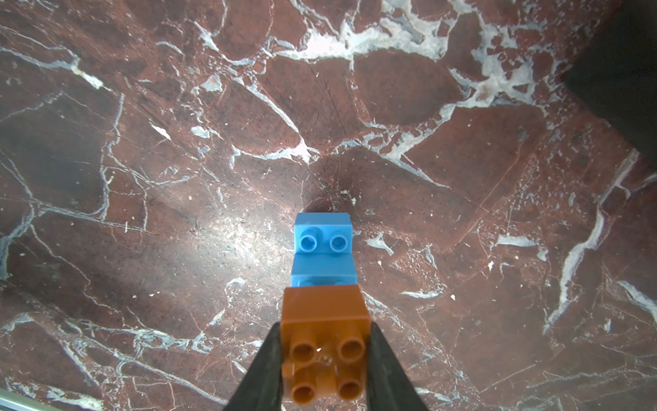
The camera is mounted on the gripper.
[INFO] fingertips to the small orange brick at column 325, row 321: 2.0 centimeters.
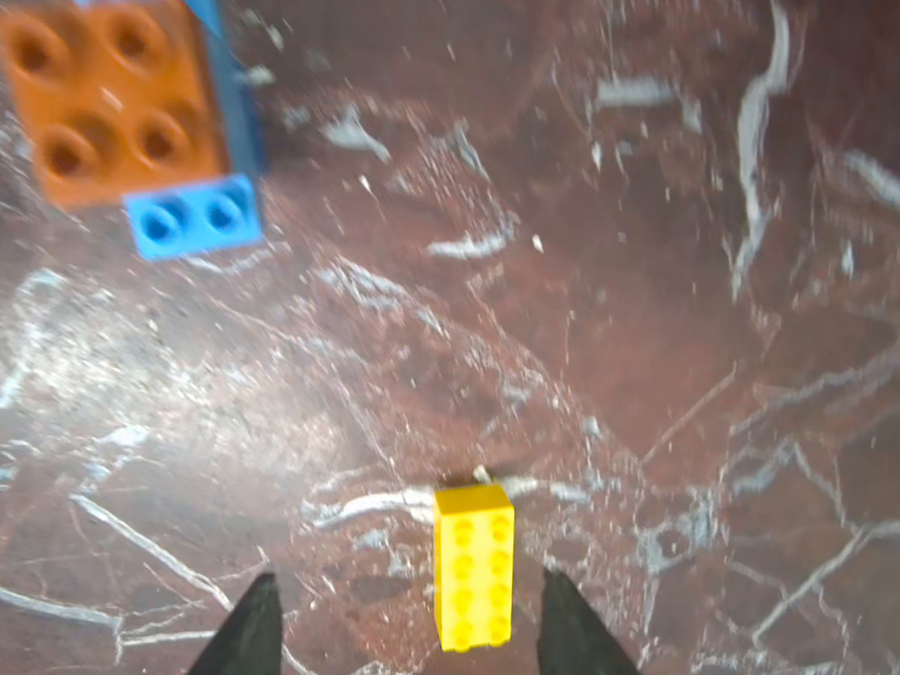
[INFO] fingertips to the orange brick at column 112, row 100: 10.1 centimeters.
